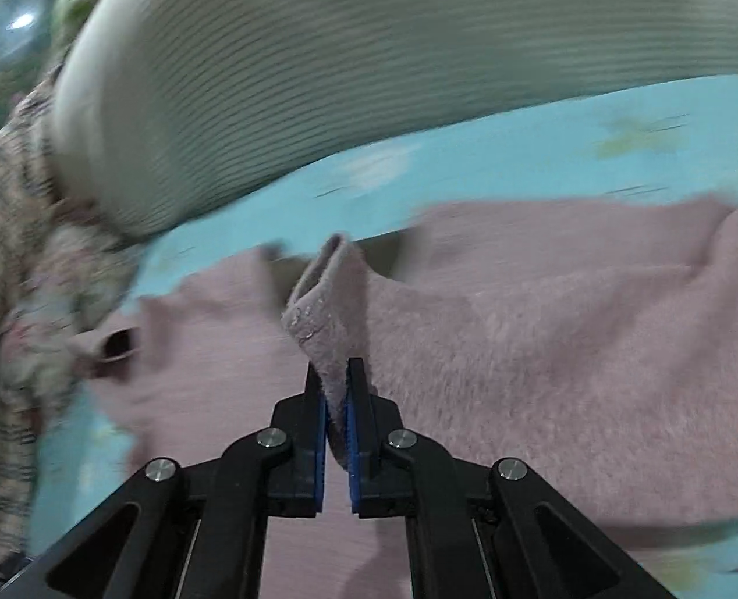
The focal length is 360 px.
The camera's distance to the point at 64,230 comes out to 53.1 cm.
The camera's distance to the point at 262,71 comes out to 30.5 cm.
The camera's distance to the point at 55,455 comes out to 43.6 cm.
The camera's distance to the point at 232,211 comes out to 48.0 cm.
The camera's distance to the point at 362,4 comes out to 24.8 cm.
